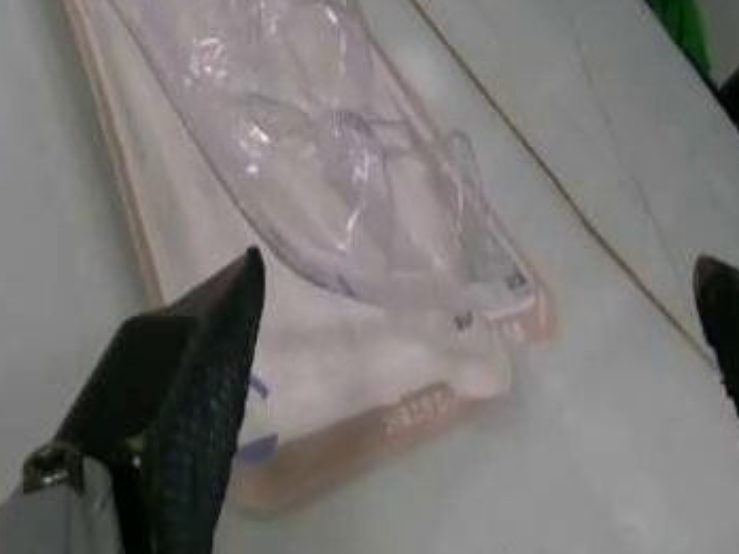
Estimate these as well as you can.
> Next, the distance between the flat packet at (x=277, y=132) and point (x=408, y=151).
47mm or so.
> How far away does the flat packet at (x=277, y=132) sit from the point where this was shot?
The depth is 179mm.
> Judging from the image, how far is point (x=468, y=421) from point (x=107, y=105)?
About 101mm apart.
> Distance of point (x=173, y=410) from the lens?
Maybe 90mm.
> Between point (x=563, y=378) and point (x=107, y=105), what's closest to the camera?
Point (x=107, y=105) is the nearer one.
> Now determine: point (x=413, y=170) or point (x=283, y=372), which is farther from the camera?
Point (x=413, y=170) lies farther out.
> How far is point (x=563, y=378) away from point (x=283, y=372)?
Close to 100mm.
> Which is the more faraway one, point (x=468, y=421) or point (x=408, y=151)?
It's point (x=408, y=151).
